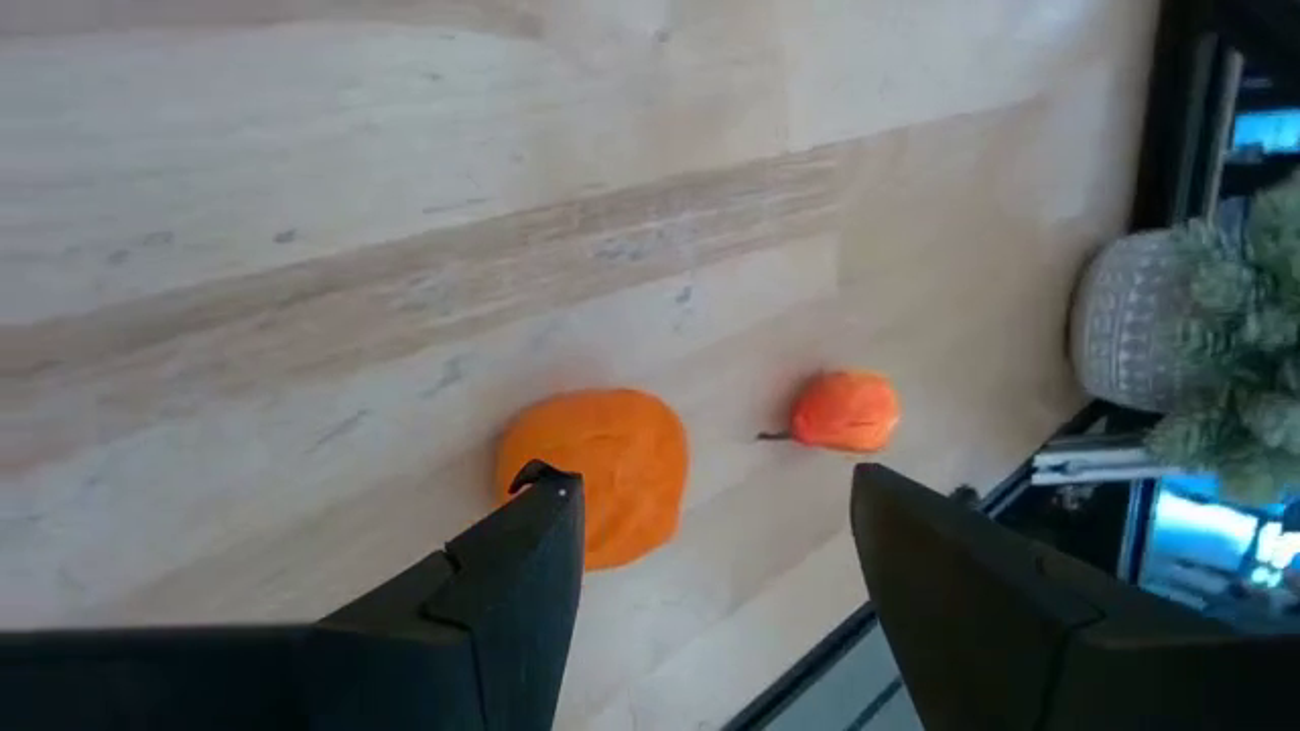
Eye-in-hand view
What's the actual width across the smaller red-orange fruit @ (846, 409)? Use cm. ~2.4 centimeters
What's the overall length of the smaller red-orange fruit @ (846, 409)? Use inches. ~1.4 inches
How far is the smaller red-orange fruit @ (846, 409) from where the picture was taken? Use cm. ~20.1 centimeters
